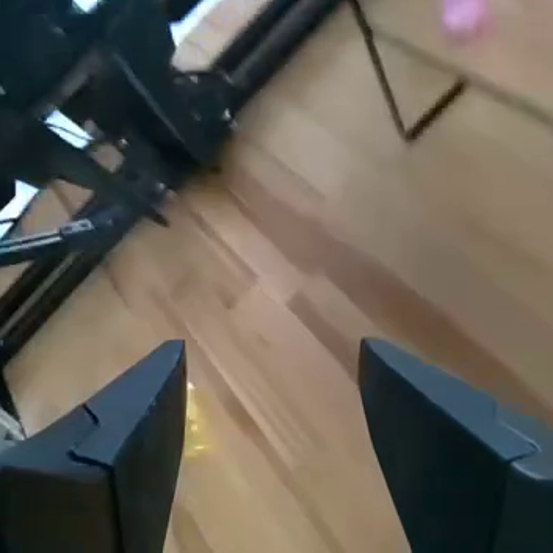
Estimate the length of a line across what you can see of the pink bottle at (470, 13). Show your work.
Real size ≈ 2.6 cm
Endpoints: (442, 13), (487, 13)
Size in the image = 487 − 442 = 45 px
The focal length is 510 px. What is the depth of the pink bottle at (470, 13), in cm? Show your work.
Depth = focal length × real size / size in the image = 510 × 2.6 / 45 = 29.5 cm
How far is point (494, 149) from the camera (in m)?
0.423
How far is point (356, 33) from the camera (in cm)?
54.0
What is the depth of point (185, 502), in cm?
44.5
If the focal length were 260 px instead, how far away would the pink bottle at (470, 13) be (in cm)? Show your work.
Depth = focal length × real size / size in the image = 260 × 2.6 / 45 = 15.0 cm
